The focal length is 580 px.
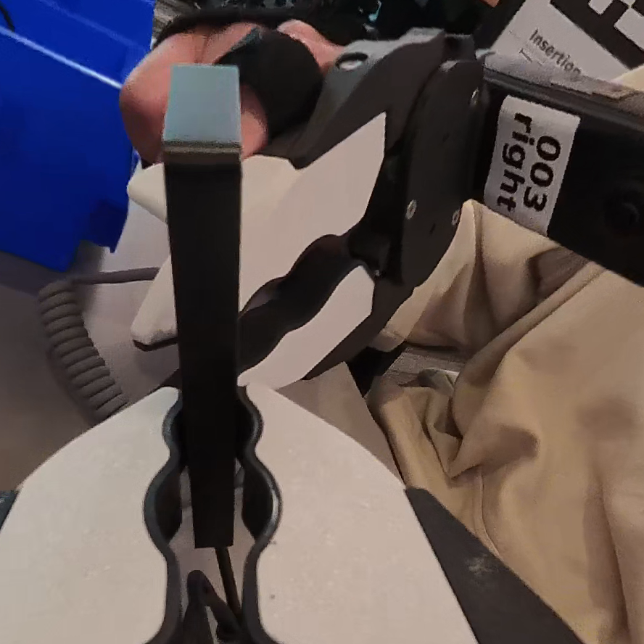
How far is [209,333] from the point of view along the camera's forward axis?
0.312ft

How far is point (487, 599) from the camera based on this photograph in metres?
0.075

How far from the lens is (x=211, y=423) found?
0.356ft

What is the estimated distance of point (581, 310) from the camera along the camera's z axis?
460 millimetres

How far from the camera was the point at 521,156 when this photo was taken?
225mm

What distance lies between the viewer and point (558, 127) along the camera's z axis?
8.31 inches
